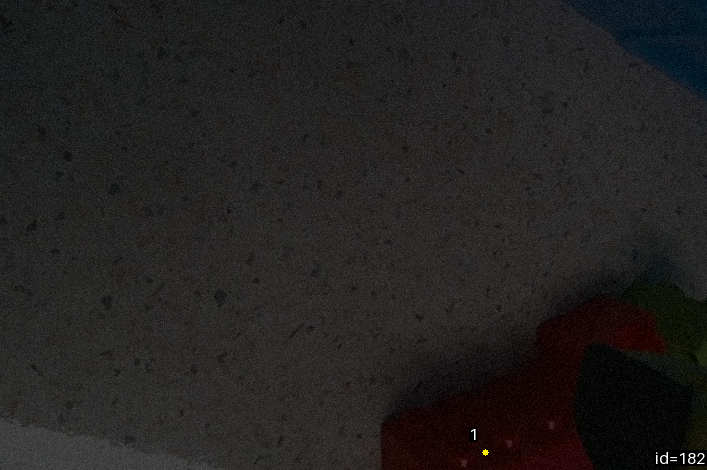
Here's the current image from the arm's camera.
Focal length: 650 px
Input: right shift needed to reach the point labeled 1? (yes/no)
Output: Yes
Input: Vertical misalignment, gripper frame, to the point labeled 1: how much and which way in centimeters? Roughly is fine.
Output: Down 8 centimetres
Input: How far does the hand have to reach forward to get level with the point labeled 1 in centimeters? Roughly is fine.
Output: Approx. 5 centimetres
